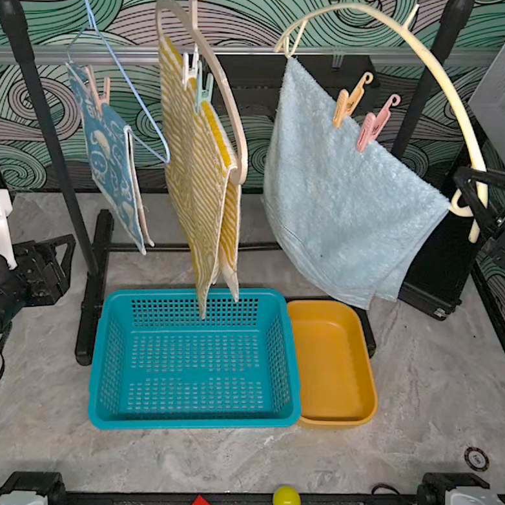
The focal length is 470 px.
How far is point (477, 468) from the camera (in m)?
0.80
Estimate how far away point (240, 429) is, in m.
0.85
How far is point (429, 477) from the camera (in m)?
0.68
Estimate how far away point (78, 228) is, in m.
0.90
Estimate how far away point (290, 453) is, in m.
0.82
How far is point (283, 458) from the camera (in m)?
0.82
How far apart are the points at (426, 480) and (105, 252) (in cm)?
74.5
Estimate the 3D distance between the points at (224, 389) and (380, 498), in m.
0.31
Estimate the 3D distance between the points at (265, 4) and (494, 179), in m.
0.62
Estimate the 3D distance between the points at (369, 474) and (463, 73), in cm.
84.5
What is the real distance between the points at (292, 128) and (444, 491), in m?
0.55
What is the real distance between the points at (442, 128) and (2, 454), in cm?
117.8
